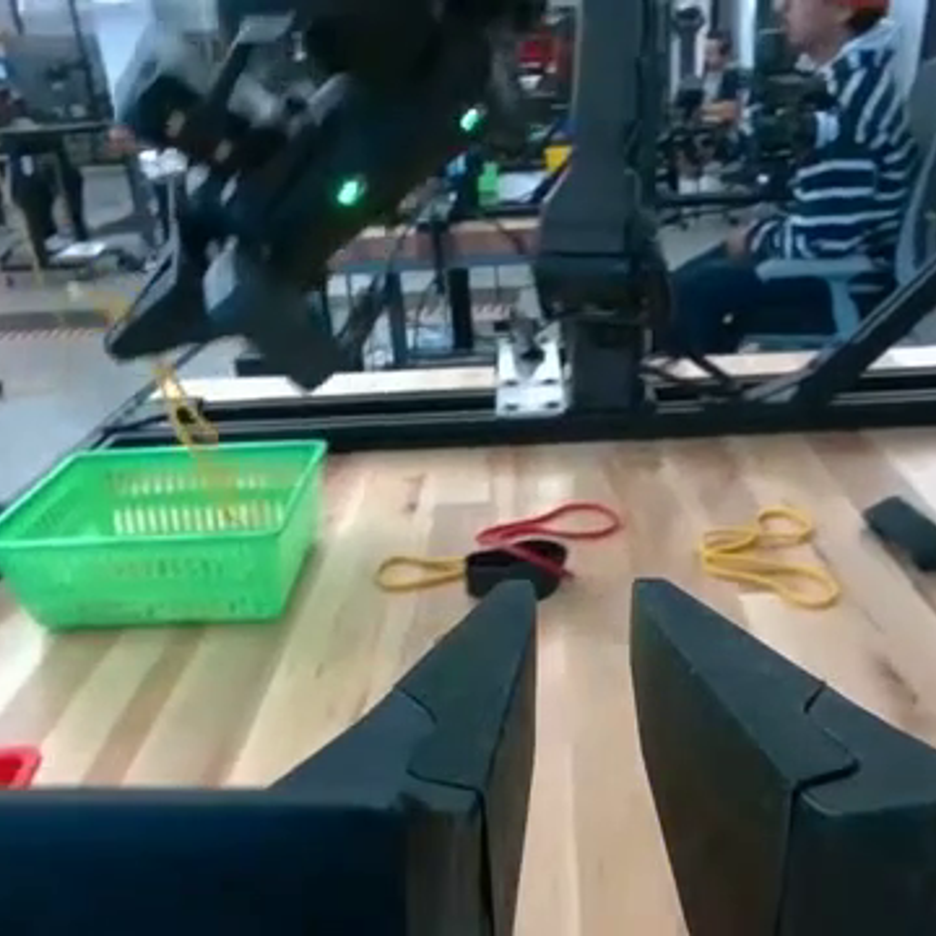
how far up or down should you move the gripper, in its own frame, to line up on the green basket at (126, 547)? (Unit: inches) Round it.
4 inches down
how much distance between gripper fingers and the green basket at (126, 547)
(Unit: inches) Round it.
roughly 14 inches
